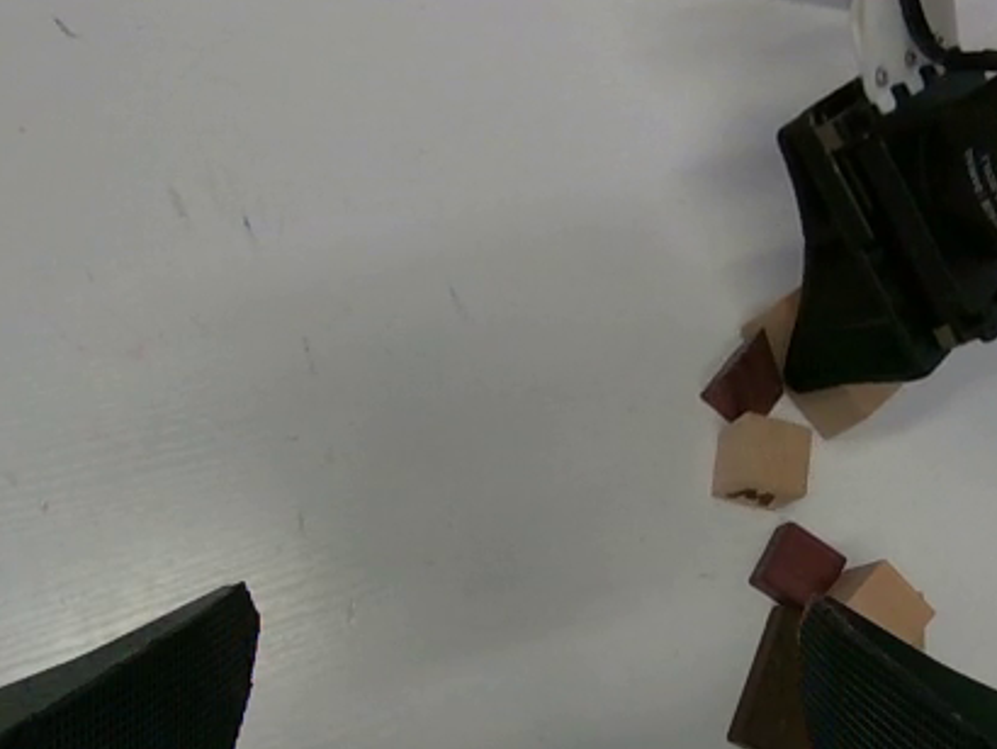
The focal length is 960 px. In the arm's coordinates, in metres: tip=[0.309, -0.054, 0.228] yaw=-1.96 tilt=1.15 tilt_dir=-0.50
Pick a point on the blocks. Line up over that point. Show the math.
Blocks: at (759, 460)
Going straight down, the gripper lands at: (413, 687)
Error right in the image ≈ 0.134 m
Error up in the image ≈ 0.092 m
Image right, in the arm's axes = (cos(yaw), sin(yaw)) = (cos(-1.96), sin(-1.96)) = (-0.379, -0.925)
Image up, in the arm's axes = (-sin(yaw), cos(yaw)) = (0.925, -0.379)
Move = error right × image right + error up × image up = 0.134 × (-0.379, -0.925) + 0.092 × (0.925, -0.379) = (0.034, -0.159) m
New position = tip + move = (0.309, -0.054) + (0.034, -0.159) = (0.343, -0.213) m
Distance to move = √(0.034² + (-0.159)²) = 0.163 m
Lined up before moving (within 0.02 m)? 0.163 ≥ 0.02, so no
